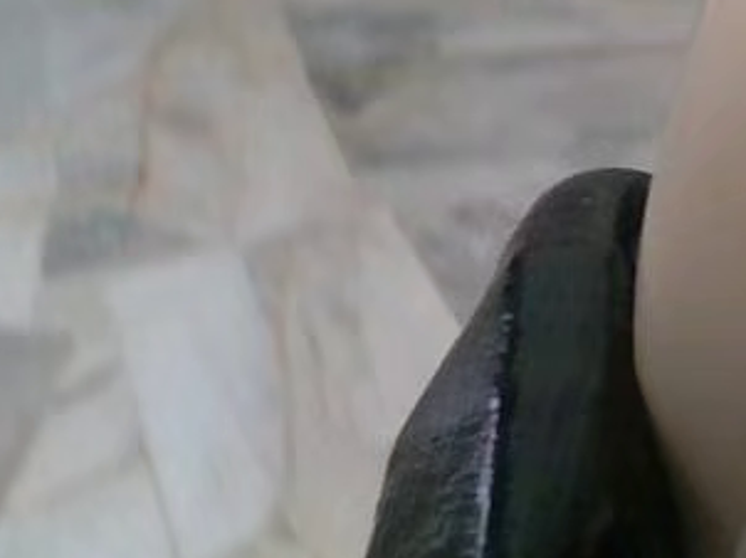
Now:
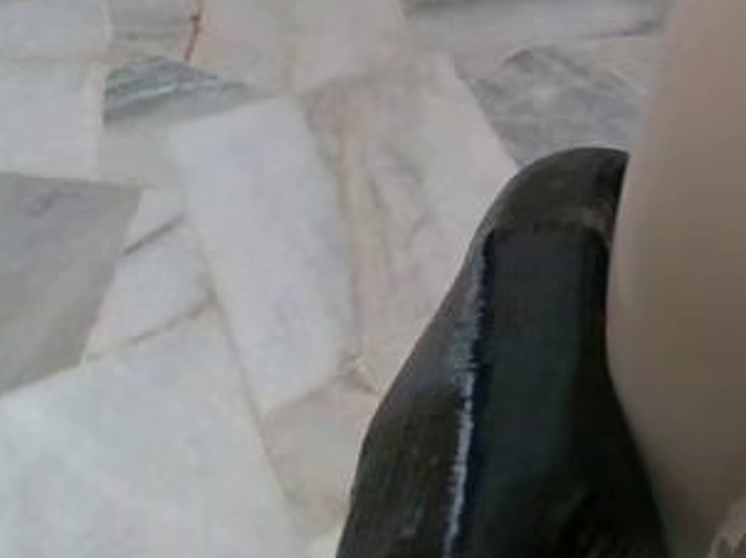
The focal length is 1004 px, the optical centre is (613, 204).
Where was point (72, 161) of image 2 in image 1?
[6, 311]
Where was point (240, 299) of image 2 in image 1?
[171, 450]
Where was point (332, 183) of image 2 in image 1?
[270, 333]
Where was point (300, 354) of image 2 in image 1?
[230, 506]
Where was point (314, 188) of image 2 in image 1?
[252, 338]
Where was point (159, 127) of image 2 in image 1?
[97, 276]
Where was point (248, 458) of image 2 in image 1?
out of view
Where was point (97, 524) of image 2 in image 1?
out of view
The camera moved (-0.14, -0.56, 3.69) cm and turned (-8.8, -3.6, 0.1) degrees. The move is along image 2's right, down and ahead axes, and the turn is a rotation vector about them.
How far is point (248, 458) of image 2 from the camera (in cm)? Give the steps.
Match in image 1: out of view, so can't triangulate
Estimated depth ≈ 81.1 cm
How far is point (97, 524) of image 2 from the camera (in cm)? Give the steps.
Match in image 1: out of view, so can't triangulate
Estimated depth ≈ 77.4 cm
